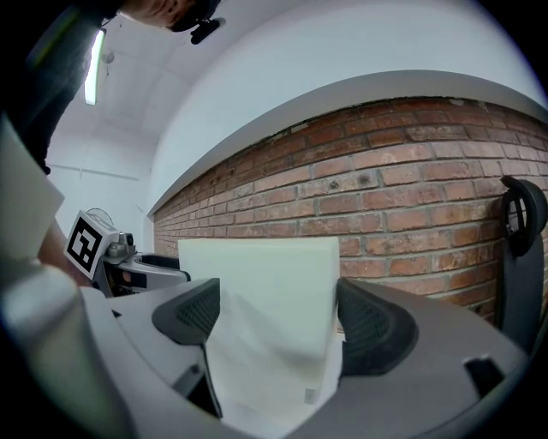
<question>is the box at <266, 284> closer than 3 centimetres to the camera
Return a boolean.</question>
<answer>false</answer>
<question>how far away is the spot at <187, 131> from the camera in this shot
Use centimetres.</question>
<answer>I'd say 71.4 centimetres.</answer>
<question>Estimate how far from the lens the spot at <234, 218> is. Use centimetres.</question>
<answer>The depth is 57.2 centimetres.</answer>
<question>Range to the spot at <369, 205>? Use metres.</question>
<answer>0.295 metres or so.</answer>
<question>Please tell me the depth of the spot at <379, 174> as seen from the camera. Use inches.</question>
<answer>Depth: 11.1 inches.</answer>
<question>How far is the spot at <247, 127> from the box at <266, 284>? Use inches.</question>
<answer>About 18.5 inches.</answer>
